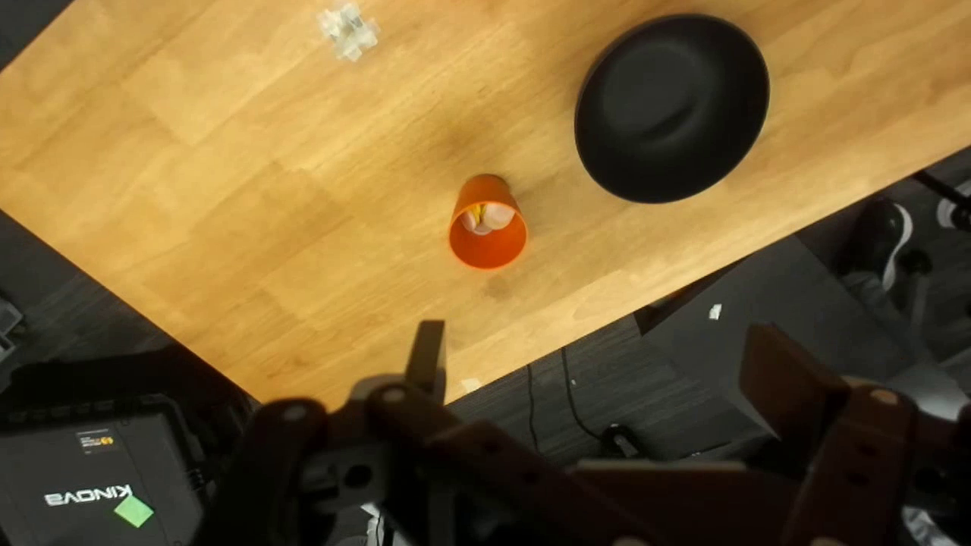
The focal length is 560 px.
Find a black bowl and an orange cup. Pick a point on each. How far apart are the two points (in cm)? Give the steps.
Black bowl: pixel (672, 107), depth ≈ 54.9 cm
Orange cup: pixel (487, 251), depth ≈ 57.6 cm
Difference across the image ≈ 23.0 cm
Depth difference = 57.6 − 54.9 = 2.7 cm
Total distance = √(difference across the image² + depth difference²) = √(23.0² + 2.7²) = 23.2 cm
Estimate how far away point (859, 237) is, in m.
1.499
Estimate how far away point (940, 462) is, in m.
0.111
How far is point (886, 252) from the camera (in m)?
1.460
